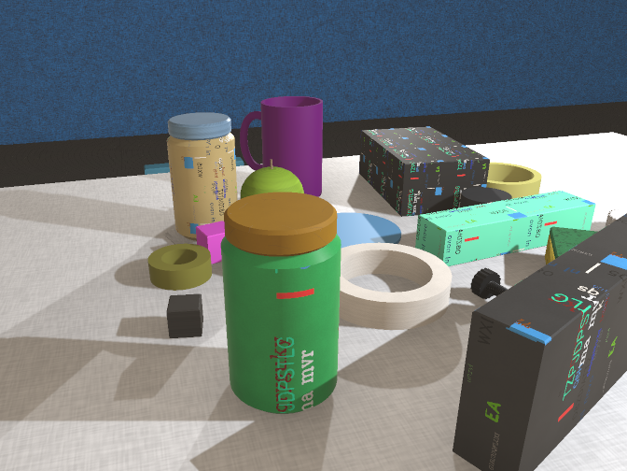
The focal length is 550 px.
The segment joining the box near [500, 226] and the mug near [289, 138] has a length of 254 mm.
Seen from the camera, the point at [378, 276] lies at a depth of 499 mm.
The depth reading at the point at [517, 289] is 293 mm.
